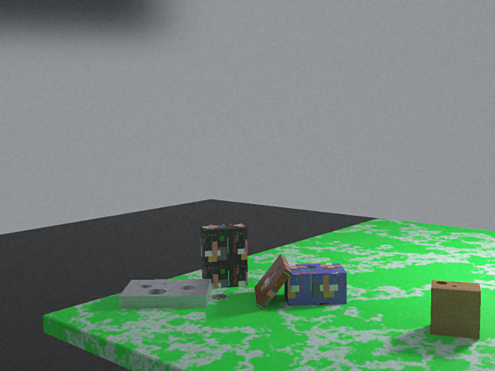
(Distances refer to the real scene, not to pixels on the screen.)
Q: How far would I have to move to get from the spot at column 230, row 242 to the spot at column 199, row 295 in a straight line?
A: 13.2 cm.
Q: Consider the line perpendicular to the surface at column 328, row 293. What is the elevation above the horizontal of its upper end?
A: 0°.
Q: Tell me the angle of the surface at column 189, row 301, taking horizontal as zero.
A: 90°.
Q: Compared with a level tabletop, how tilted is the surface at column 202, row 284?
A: 0°.
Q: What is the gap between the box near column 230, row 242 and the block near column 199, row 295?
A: 0.6 cm.
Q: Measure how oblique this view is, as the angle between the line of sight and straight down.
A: 83°.
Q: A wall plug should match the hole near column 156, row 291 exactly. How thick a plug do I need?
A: 3.1 cm.
